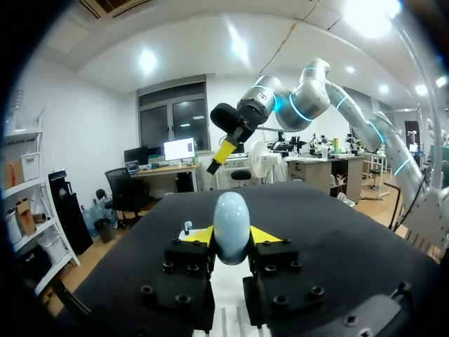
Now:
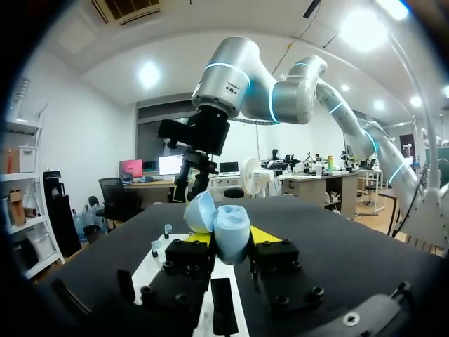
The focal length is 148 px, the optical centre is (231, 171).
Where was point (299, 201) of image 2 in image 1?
[305, 187]
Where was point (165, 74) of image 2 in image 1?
[164, 60]
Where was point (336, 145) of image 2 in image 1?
[341, 126]
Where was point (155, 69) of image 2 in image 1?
[153, 57]
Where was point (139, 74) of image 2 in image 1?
[137, 62]
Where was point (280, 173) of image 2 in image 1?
[287, 154]
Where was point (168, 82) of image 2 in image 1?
[168, 68]
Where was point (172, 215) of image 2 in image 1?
[186, 206]
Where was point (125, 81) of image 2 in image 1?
[124, 71]
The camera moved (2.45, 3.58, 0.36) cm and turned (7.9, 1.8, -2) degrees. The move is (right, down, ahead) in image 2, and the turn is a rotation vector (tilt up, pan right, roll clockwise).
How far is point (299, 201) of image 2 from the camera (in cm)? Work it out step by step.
Match in image 1: (305, 187)
Lens distortion: too large to triangulate
Depth ≈ 55.9 cm
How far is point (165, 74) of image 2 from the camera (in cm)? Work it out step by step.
Match in image 1: (164, 60)
Lens distortion: too large to triangulate
Depth ≈ 188.7 cm
